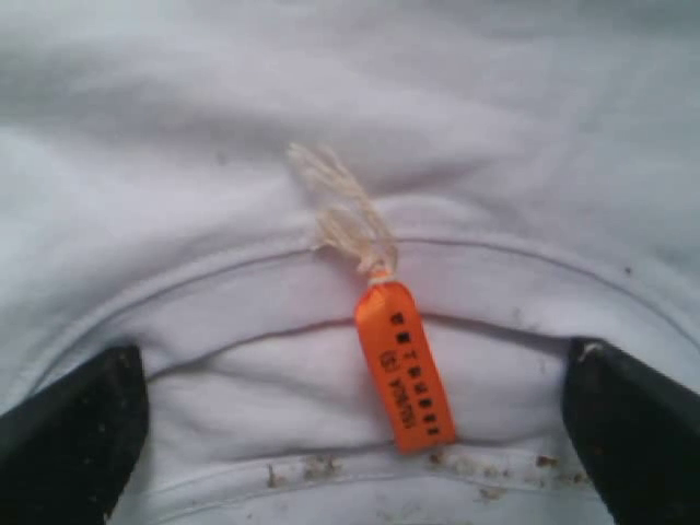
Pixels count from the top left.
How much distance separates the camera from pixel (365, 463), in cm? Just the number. 13.4
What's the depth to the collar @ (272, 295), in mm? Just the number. 119
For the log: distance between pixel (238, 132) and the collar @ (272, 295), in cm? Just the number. 3.6
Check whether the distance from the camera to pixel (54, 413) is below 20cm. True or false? True
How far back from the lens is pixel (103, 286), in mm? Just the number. 116
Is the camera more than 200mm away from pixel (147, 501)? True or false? False
